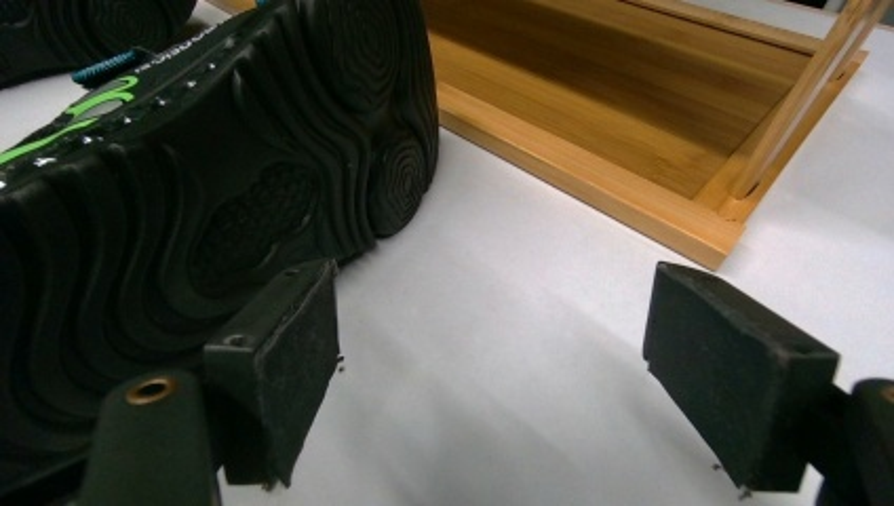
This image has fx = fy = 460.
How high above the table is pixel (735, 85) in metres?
0.000
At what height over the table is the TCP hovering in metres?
0.041
